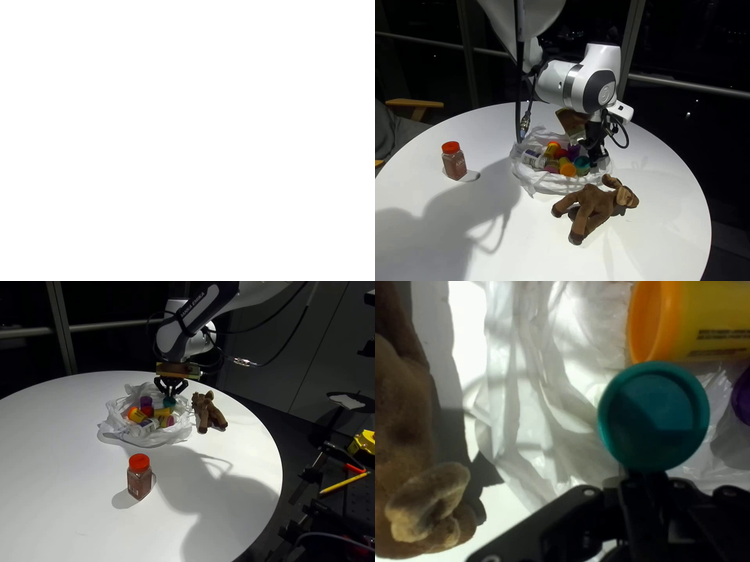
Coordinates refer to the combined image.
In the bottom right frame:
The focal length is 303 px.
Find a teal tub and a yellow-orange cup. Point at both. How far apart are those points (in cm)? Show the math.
Teal tub: pixel (653, 417), depth ≈ 13.3 cm
Yellow-orange cup: pixel (715, 325), depth ≈ 13.3 cm
Difference across the image ≈ 4.9 cm
Depth difference = 13.3 − 13.3 = 0.0 cm
Straight-line distance = √(difference across the image² + depth difference²) = √(4.9² + 0.0²) = 4.9 cm
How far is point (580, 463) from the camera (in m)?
0.18
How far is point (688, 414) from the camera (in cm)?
13.2
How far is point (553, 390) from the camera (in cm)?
16.2
